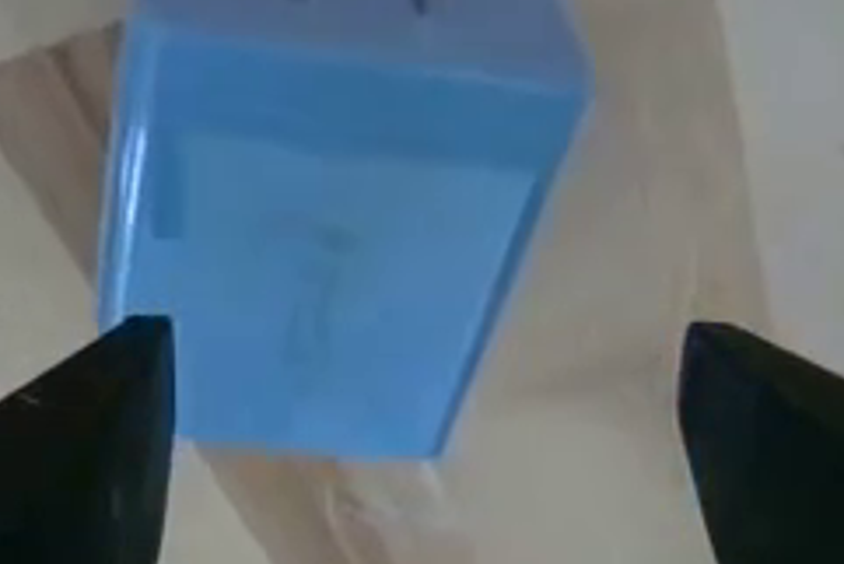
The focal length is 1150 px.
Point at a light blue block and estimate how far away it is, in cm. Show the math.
Location: (341, 127)
Edges: (109, 162), (532, 221)
Span in the image = sqrt((532 - 109)^2 + (221 - 162)^2) = 427 px
Actual span: about 4.3 cm
Depth = focal length * actual span / span in the image = 1150 * 4.3 / 427 = 11.6 cm
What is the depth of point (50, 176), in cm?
14.2
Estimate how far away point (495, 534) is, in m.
0.189
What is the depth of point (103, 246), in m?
0.118
